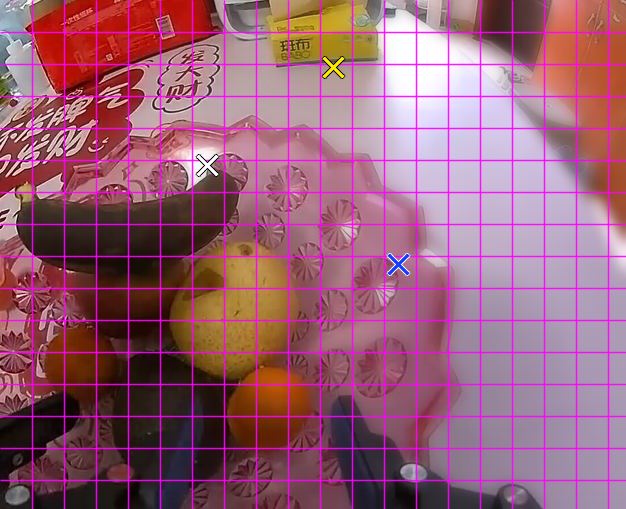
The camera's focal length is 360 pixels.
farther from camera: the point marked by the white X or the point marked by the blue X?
point marked by the white X
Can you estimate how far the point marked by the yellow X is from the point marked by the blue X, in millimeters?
339
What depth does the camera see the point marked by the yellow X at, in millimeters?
409
